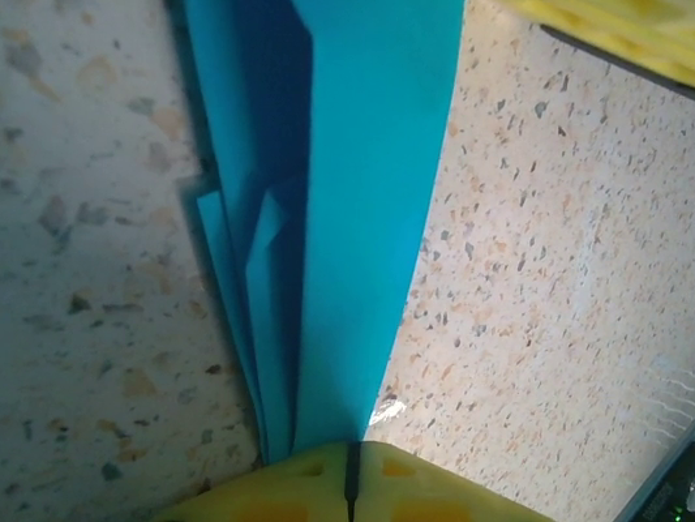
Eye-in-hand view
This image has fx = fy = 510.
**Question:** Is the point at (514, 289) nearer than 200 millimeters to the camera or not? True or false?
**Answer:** true

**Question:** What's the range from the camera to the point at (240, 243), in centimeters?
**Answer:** It's 6.2 centimeters away.

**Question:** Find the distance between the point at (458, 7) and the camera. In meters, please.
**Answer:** Depth: 0.074 meters.

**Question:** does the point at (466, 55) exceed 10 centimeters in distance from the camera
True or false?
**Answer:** false

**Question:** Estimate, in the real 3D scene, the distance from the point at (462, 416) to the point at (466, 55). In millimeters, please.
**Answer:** Roughly 81 millimeters in a straight line.

